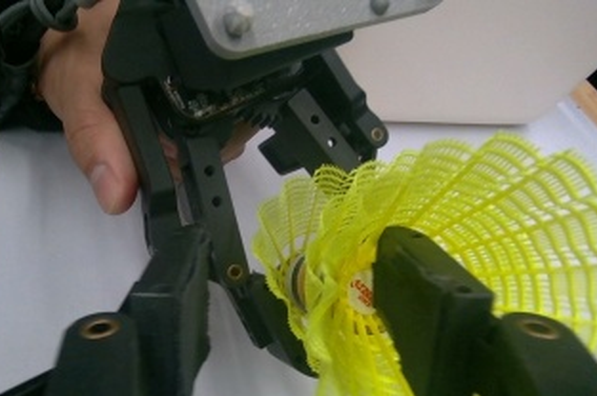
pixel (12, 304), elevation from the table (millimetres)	0
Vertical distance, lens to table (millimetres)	191
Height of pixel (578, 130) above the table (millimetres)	0
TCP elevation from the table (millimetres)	96
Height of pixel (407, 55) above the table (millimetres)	61
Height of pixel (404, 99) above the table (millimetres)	27
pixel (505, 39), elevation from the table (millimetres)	79
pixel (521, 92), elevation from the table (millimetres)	38
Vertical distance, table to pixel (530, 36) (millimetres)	83
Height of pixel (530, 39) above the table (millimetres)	81
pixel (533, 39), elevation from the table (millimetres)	81
